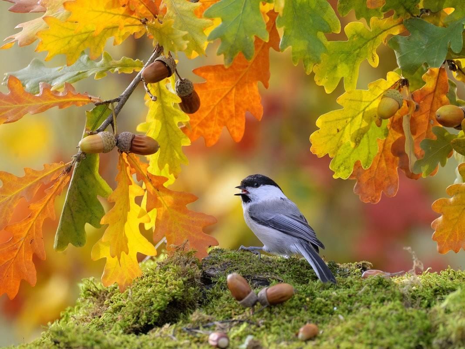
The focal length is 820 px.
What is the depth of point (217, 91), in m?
0.636
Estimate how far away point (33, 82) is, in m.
0.614
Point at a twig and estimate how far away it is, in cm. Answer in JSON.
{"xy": [129, 91], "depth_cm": 58.5}
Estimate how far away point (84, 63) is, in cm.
60.9
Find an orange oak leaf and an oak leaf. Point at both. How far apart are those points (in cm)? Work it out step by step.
Orange oak leaf: at (122, 232), depth: about 58.7 cm
Oak leaf: at (85, 198), depth: about 60.6 cm
Offset across the image: about 3.8 cm
Depth offset = 60.6 - 58.7 = 1.9 cm
Straight-line distance = sqrt(offset across the image^2 + depth offset^2) = sqrt(3.8^2 + 1.9^2) = 4.2 cm
